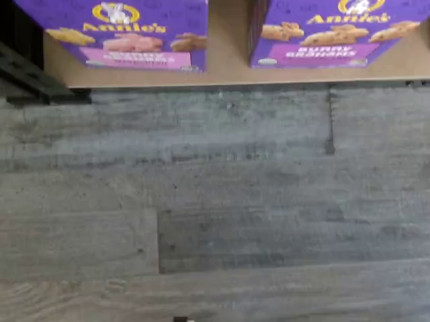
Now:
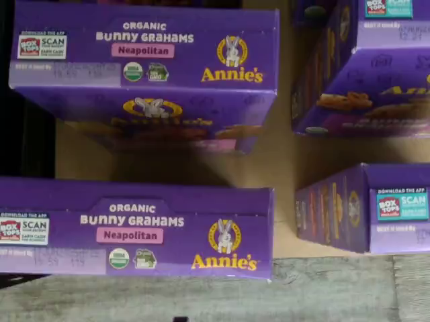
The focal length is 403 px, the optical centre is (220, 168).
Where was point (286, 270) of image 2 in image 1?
[242, 110]
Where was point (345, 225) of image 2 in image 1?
out of view
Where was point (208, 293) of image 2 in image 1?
[177, 129]
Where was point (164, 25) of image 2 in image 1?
out of view
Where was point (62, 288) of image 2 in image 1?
[52, 124]
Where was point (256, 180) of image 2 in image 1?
[215, 19]
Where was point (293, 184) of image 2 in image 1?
[246, 23]
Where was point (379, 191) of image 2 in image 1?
out of view
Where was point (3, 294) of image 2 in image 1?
[0, 129]
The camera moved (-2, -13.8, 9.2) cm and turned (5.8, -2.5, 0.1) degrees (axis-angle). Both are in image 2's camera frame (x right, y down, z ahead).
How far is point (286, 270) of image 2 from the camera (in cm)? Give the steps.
In image 1: (242, 110)
Lens distortion: small
Without the rotation = (242, 110) rotated by (-5.8, 2.5, -0.1) degrees = (259, 151)
Shift in y = 151 − 270 = -119 px
Pixels from centre = 151 − 168 = -17 px
Depth = (focal length × move down − pixels from centre × move ahead) / shift = (403 × (-13.8) − (-17) × 9.2) / (-119) = (-5561.4 − (-156.4)) / (-119) = -5405 / (-119) = 45.4 cm
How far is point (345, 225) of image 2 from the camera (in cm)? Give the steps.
In image 1: out of view, so can't triangulate
Depth ≈ 23.4 cm
